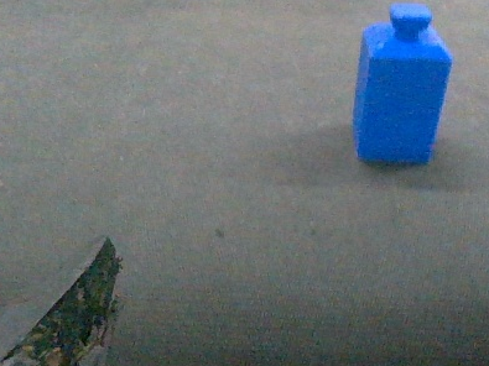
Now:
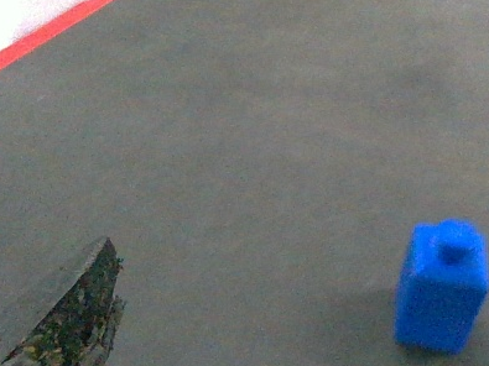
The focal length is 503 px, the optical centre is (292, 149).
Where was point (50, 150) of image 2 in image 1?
out of view
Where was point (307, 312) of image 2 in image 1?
[259, 148]
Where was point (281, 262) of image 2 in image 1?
[223, 116]
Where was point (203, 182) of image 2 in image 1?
[125, 68]
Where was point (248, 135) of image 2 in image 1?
[170, 35]
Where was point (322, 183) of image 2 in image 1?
[257, 61]
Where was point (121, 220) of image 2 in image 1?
[30, 101]
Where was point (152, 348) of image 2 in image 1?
[80, 192]
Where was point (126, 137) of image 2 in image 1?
[30, 45]
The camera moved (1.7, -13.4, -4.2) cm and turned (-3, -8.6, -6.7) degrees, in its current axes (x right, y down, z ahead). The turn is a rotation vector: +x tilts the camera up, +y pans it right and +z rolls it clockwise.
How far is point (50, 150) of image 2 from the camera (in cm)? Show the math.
Match in image 1: out of view, so can't triangulate
Depth ≈ 50.5 cm
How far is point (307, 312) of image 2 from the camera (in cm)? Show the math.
Match in image 1: (259, 148)
Lens distortion: small
Without the rotation = (259, 148) rotated by (3, 8.6, 6.7) degrees = (336, 122)
Disparity in y = 122 - 312 = -190 px
Pixels from centre = 122 - 149 = -27 px
Depth = (focal length × move down - pixels from centre × move ahead) / disparity = (503 × (-13.4) - (-27) × (-4.2)) / (-190) = (-6740.2 - 113.4) / (-190) = -6853.6 / (-190) = 36.1 cm
